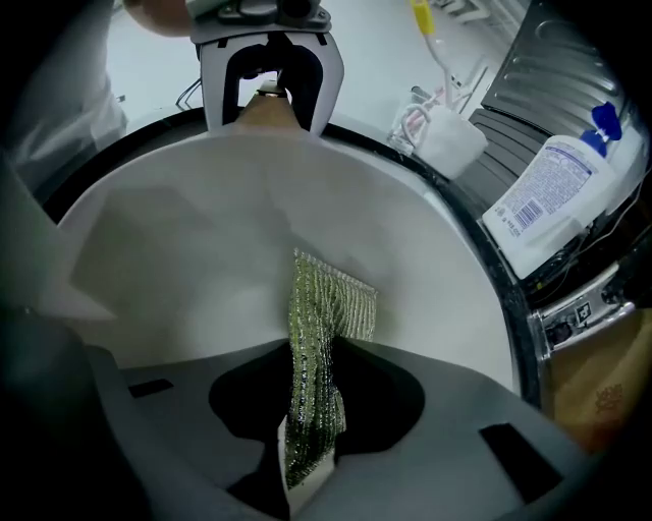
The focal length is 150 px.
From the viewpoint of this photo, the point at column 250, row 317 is 11.3 centimeters away.
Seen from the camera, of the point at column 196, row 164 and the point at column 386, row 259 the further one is the point at column 386, row 259.
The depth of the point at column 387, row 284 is 13.6 centimeters.
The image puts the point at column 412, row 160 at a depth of 16.5 centimeters.
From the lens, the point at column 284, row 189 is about 10.4 centimeters away.
